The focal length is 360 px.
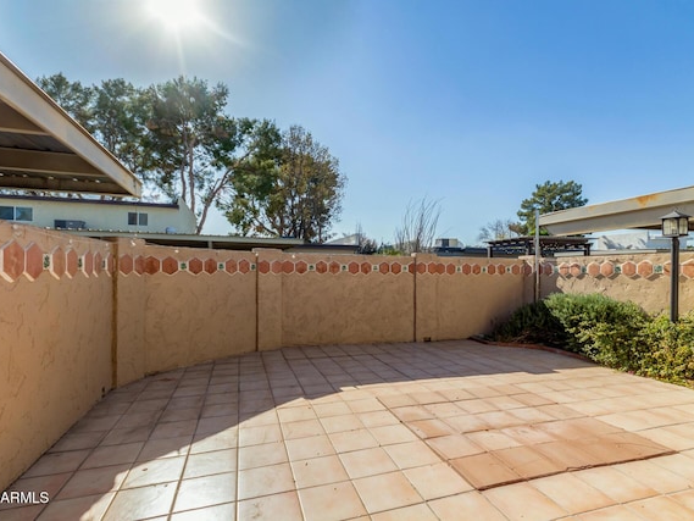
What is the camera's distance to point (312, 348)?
615cm

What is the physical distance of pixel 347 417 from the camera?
10.7 ft

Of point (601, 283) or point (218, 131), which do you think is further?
point (218, 131)

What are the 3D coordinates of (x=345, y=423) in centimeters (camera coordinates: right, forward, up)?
(-1, 313, -144)

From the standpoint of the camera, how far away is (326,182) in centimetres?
2104

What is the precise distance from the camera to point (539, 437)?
2.87 metres

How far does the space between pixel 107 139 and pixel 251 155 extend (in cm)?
669

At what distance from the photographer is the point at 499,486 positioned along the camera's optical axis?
2204mm

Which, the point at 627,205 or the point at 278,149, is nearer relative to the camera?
the point at 627,205

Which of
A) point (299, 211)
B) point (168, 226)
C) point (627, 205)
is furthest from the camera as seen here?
point (299, 211)

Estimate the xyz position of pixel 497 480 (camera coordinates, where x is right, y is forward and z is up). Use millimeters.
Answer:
(961, 2257, -1404)

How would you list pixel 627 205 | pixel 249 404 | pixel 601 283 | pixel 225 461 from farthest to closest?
1. pixel 627 205
2. pixel 601 283
3. pixel 249 404
4. pixel 225 461

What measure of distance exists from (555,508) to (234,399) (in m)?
2.94

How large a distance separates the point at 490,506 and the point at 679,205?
25.8 feet

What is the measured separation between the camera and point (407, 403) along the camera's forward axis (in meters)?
3.64

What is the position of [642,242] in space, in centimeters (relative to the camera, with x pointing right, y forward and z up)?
(1749, 2075, 108)

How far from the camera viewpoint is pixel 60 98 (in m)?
16.6

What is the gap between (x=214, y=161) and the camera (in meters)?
18.3

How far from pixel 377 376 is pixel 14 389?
11.5 ft

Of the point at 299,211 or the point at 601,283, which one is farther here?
the point at 299,211

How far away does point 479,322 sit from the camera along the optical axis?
725 cm

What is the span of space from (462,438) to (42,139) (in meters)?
4.81

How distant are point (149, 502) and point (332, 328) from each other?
4.47 m
